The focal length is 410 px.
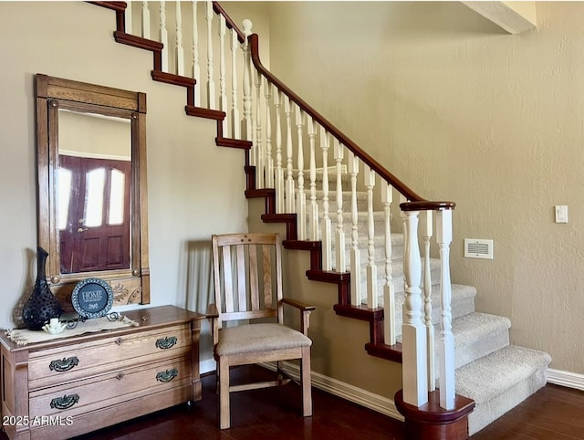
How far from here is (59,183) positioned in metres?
2.37

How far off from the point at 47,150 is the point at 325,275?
178 cm

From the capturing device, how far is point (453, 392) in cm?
196

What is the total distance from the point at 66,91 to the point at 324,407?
238cm

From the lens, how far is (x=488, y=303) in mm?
2959

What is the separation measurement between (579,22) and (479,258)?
1.61 metres

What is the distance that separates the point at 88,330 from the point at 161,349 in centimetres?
41

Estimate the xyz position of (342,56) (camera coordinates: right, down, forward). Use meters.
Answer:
(0.49, -1.58, 3.99)

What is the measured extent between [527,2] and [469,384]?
238 centimetres

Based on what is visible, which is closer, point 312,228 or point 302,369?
point 302,369

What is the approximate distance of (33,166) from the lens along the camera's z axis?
7.63 ft

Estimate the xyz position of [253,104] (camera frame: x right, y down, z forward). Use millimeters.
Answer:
(-339, -1008, 3607)

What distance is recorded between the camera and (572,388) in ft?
8.48

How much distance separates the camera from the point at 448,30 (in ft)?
10.3

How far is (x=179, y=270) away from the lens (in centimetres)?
293

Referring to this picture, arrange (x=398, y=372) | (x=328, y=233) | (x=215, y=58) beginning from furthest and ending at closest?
(x=215, y=58), (x=328, y=233), (x=398, y=372)

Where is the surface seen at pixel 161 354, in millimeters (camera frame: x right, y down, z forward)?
(-741, 761, 2338)

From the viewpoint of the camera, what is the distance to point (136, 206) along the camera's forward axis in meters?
2.65

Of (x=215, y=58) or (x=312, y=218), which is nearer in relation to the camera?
(x=312, y=218)

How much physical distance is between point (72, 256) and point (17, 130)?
755 mm

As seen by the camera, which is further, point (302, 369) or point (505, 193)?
point (505, 193)

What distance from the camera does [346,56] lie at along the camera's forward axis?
395cm

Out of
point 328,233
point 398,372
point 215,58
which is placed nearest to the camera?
point 398,372
